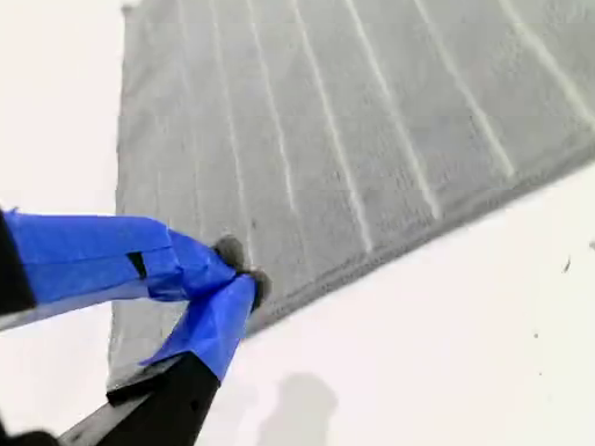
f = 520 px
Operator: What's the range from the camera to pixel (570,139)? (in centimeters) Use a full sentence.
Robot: Pixel (570,139) has a depth from the camera of 15.8 cm.
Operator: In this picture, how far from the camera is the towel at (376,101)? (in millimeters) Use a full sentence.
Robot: From the lens, the towel at (376,101) is about 210 mm away.
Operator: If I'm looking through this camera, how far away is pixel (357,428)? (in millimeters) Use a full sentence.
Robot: The camera is separated from pixel (357,428) by 163 mm.
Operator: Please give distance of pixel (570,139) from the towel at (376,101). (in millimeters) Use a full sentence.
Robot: The direct distance between pixel (570,139) and the towel at (376,101) works out to 76 mm.
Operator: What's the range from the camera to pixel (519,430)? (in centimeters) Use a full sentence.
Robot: Pixel (519,430) appears at a camera distance of 13.8 cm.
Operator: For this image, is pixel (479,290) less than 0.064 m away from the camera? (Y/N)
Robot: N
